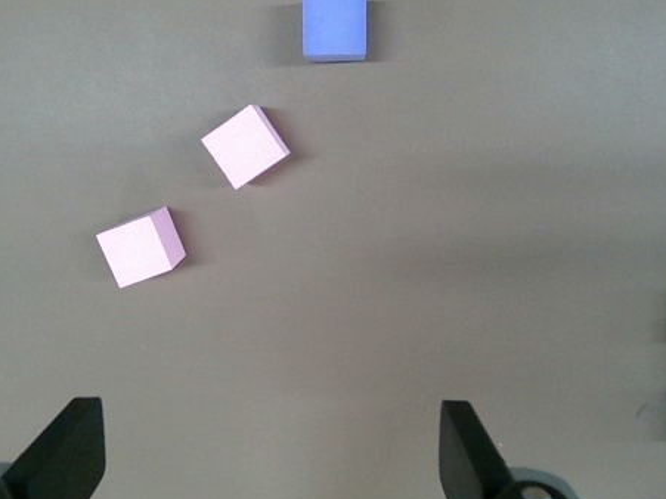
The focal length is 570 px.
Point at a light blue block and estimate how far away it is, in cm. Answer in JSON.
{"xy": [334, 12], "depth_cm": 53.3}
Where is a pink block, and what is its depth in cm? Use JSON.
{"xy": [245, 145], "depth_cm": 55.6}
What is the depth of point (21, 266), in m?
0.654
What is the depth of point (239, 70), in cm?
60.5
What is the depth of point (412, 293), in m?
0.637
